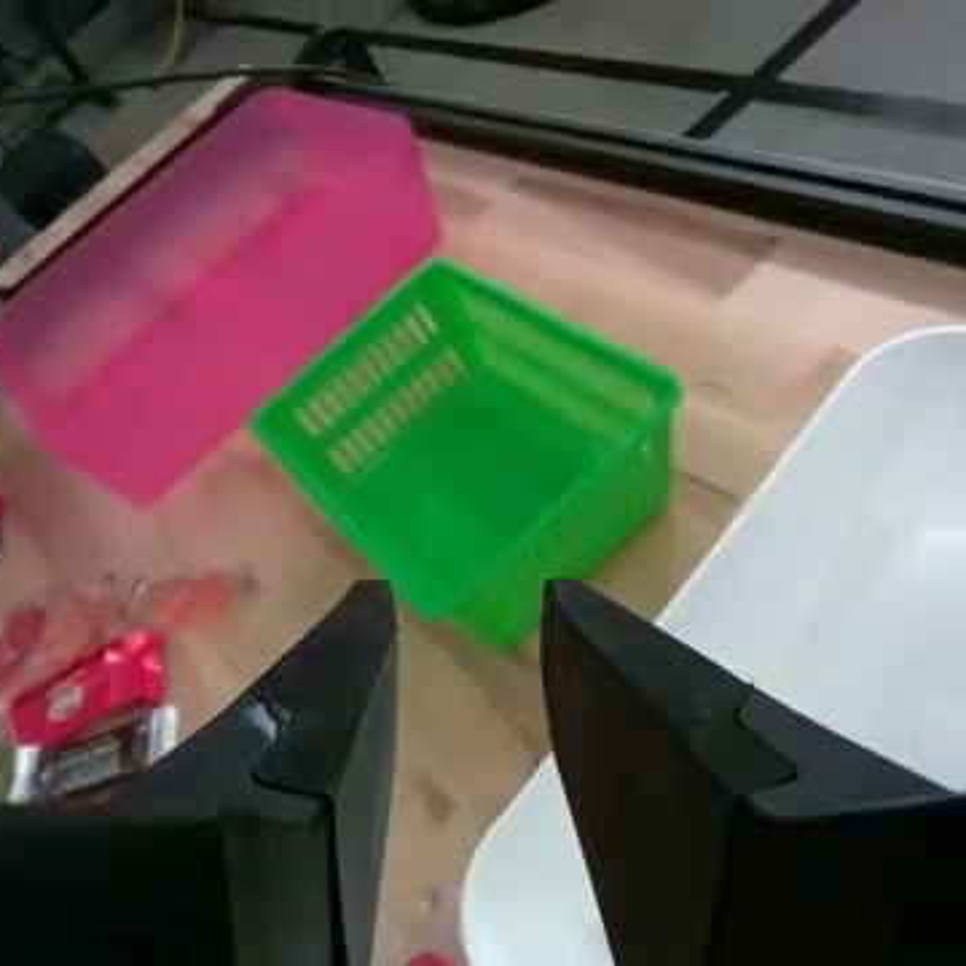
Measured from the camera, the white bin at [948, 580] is 0.256 meters away.
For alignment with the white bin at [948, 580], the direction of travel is right.
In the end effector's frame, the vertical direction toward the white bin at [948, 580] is down.
